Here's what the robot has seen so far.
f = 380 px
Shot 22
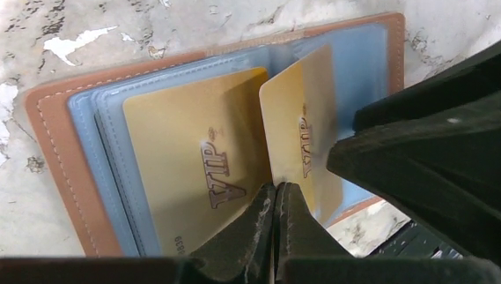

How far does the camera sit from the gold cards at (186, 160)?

around 13.8 cm

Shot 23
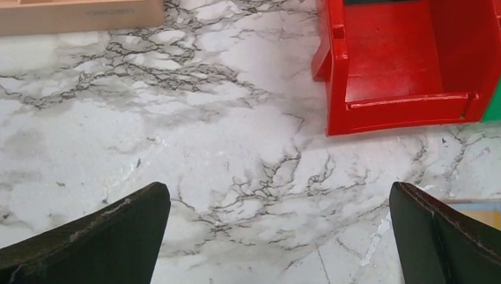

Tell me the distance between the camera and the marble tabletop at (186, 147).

around 29.6 cm

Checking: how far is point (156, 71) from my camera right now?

around 30.4 cm

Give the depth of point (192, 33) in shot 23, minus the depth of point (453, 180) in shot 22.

17.8 cm

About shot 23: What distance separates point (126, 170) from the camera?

around 29.3 cm

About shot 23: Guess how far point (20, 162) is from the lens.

around 29.4 cm

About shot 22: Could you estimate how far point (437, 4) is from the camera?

around 19.1 cm

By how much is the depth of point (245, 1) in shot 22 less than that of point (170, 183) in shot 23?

14.7 cm

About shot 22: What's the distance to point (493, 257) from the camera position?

around 12.7 cm

